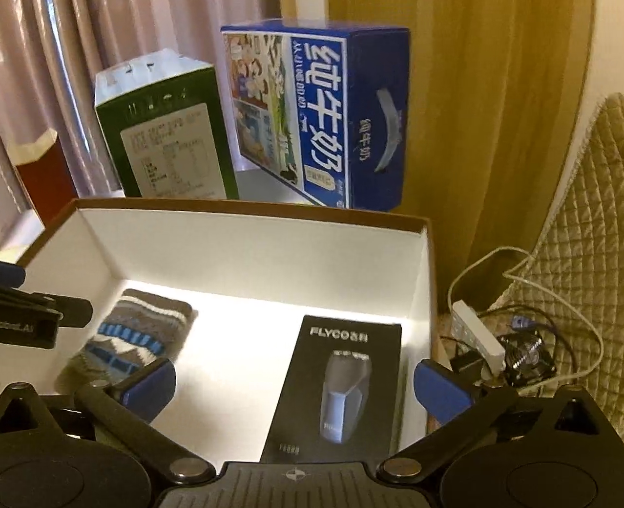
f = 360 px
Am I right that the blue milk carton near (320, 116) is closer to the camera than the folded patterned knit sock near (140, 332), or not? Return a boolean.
False

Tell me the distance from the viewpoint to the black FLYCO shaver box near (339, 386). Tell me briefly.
235 mm.

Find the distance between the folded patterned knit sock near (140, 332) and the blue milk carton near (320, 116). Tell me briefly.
283 mm

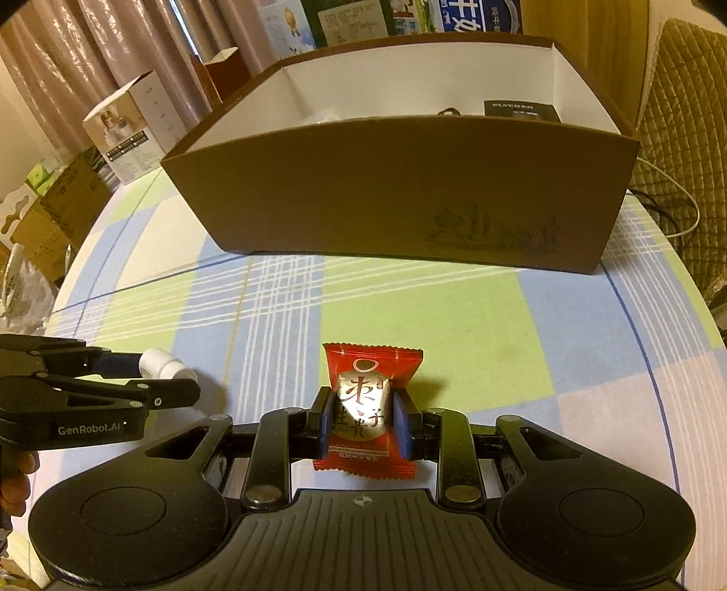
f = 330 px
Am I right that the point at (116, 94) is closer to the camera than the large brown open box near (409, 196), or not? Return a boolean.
False

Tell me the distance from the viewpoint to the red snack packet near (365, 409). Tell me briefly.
134 mm.

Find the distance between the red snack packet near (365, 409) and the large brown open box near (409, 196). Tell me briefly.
136 mm

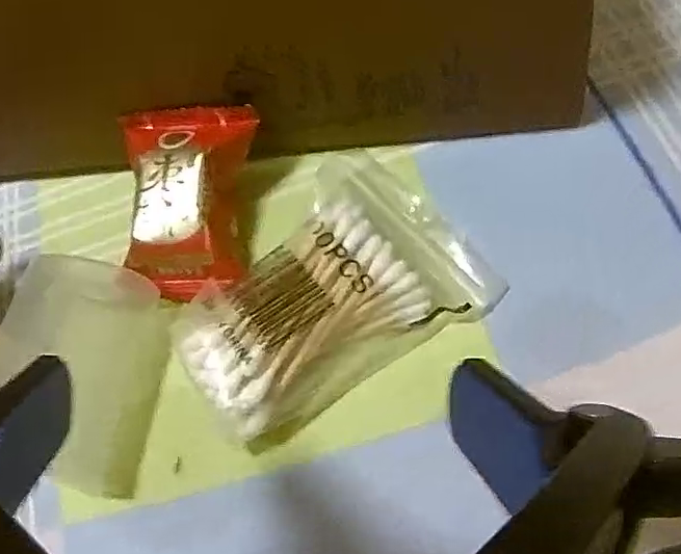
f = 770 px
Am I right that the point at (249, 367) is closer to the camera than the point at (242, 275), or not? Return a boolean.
True

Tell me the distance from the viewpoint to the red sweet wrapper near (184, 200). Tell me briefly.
250 mm.

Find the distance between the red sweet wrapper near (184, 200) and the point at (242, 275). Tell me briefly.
32 mm

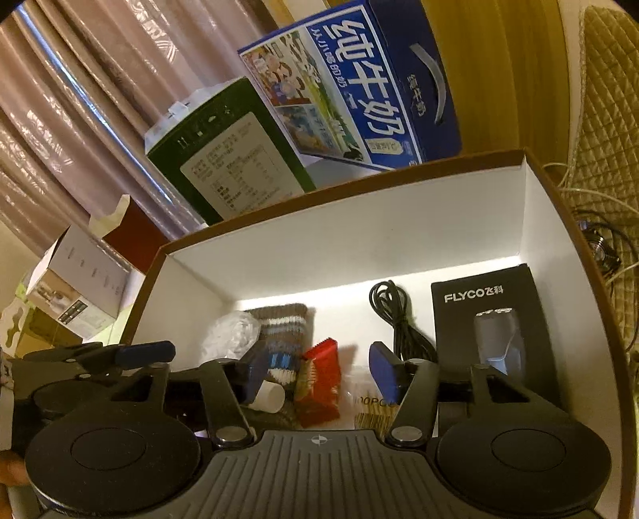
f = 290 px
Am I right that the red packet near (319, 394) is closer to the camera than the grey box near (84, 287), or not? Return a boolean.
True

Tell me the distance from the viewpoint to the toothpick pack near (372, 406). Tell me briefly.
198 mm.

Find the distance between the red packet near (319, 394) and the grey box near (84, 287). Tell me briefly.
491 mm

